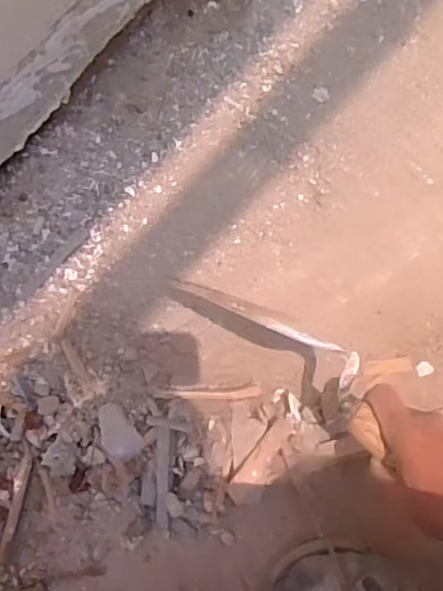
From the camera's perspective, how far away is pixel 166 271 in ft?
2.05

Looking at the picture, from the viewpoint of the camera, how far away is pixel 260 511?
0.57m

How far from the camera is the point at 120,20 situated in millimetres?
578

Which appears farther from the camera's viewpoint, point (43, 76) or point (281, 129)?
point (281, 129)

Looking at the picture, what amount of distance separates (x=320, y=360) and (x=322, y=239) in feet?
0.40

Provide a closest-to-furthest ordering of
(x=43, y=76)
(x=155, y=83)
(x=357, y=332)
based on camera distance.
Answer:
(x=43, y=76) < (x=357, y=332) < (x=155, y=83)

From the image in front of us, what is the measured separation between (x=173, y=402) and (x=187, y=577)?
0.583 feet

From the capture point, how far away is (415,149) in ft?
2.07

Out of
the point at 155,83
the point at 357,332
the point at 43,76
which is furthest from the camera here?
the point at 155,83

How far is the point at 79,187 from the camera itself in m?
0.64

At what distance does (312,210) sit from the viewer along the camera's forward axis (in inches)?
24.56

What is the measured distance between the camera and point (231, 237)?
24.57 inches

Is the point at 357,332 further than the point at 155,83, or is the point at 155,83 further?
the point at 155,83

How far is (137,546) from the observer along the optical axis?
0.57 m

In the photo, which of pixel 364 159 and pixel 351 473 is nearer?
pixel 351 473

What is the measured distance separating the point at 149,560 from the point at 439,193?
0.47 metres

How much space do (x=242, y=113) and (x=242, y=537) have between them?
43.0 cm

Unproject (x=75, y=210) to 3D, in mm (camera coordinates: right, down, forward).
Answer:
(-153, -89, 632)

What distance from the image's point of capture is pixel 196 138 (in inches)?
25.46

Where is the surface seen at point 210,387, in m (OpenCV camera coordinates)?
(-0.011, 0.088, 0.568)

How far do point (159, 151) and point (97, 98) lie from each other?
0.299 feet

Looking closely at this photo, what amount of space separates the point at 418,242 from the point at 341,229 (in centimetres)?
7.8

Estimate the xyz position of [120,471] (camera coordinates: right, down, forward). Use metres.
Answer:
(-0.093, 0.163, 0.549)
